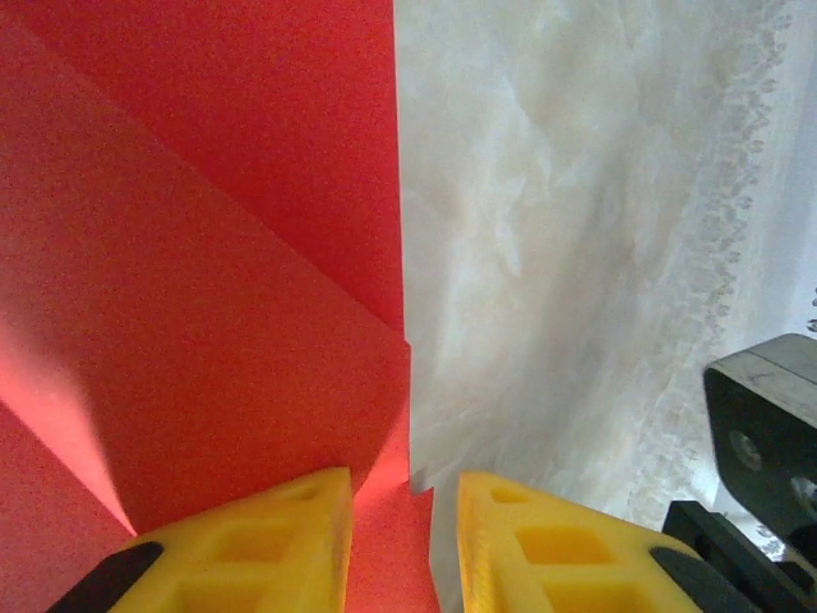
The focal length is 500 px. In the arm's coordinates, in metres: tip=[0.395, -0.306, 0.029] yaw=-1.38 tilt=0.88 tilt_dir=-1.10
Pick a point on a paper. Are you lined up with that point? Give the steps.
Paper: at (193, 256)
Going straight down, the gripper lands at: (379, 480)
Error right in the picture ≈ -0.032 m
Error up in the picture ≈ 0.047 m
Picture right, in the arm's axes = (cos(yaw), sin(yaw)) = (cos(-1.38), sin(-1.38)) = (0.190, -0.982)
Picture up, in the arm's axes = (-sin(yaw), cos(yaw)) = (0.982, 0.190)
Move = error right × picture right + error up × picture up = -0.032 × (0.190, -0.982) + 0.047 × (0.982, 0.190) = (0.040, 0.040) m
Target = tip + move = (0.395, -0.306) + (0.040, 0.040) = (0.435, -0.266) m
Length of the move = √(0.040² + 0.040²) = 0.057 m
Lined up (within 0.02 m)? 0.057 ≥ 0.02, so no
